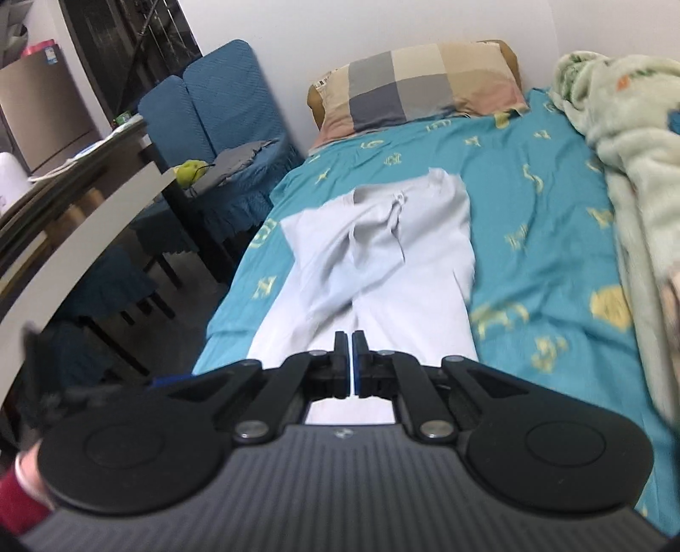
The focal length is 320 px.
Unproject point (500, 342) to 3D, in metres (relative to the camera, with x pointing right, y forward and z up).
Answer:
(0.166, 0.302, -0.084)

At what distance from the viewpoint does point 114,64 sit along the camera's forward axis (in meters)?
1.28

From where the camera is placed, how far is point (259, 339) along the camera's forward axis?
1.363 ft

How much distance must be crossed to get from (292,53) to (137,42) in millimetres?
1048

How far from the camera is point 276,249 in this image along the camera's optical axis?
625mm

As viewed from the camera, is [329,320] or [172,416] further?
[329,320]

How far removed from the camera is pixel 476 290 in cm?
37.0

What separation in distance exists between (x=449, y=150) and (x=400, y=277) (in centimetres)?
44.3

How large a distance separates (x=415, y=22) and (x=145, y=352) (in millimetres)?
1886

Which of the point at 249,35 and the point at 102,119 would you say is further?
the point at 102,119

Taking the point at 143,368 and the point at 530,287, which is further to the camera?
the point at 143,368

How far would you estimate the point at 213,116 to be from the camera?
4.363 feet

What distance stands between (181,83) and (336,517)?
67.36 inches

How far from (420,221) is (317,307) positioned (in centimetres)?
19.6

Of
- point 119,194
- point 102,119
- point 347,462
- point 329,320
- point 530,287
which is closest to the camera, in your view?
point 347,462

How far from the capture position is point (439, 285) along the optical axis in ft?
1.15

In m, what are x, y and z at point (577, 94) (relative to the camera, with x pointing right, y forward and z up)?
(0.594, 0.556, 0.436)

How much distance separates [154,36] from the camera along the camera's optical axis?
3.915 ft

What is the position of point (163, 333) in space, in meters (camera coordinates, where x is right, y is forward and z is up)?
(-0.853, 1.277, -0.327)

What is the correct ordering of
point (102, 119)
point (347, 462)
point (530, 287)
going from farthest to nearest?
point (102, 119) → point (530, 287) → point (347, 462)

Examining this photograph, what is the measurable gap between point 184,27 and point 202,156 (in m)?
0.76

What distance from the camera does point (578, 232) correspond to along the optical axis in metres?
0.40

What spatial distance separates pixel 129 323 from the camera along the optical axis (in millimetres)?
1410
